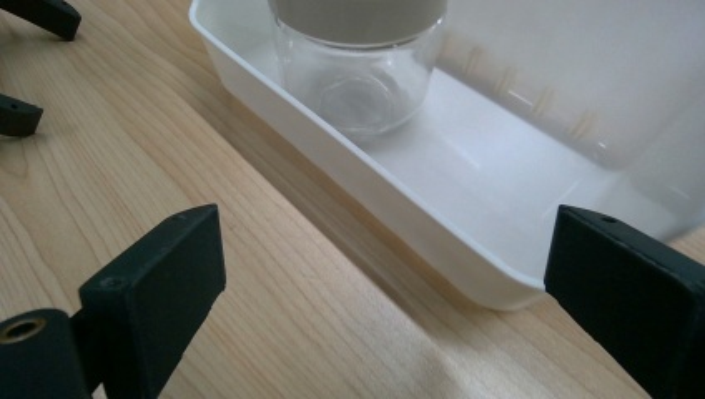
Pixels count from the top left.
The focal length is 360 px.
What's the extra depth of the surface at [316, 163] beyond the tray wall at [391, 206] (m)? Answer: 0.036m
Please tell me the depth of the jar at [358, 82] as seen from the camera. Report lengths in m. Answer: 0.158m
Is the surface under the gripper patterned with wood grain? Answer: Yes, it has wood grain
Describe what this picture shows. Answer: Two black gripper fingers are open above a light wood-grain surface, near a white tray with a clear, grey-topped jar in it.
Estimate the distance that separates the tray wall at [391, 206] and the surface at [547, 226]. Report lengths in m. Answer: 0.087m
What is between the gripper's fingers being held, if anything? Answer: Nothing is being held
Where along the depth axis is the surface at [47, 64], counting from the camera (m)? Answer: 0.244m
